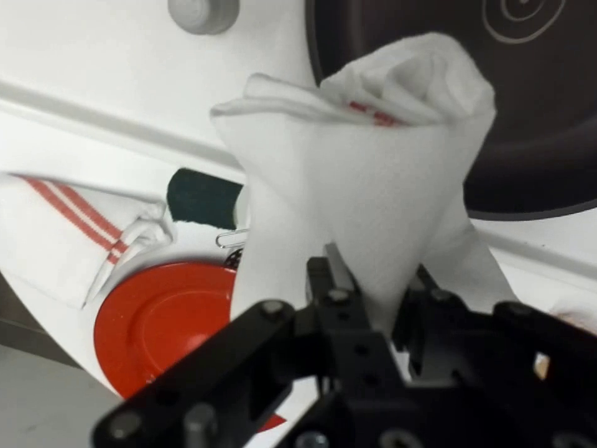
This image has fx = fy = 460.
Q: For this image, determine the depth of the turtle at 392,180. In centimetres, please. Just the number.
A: not in frame
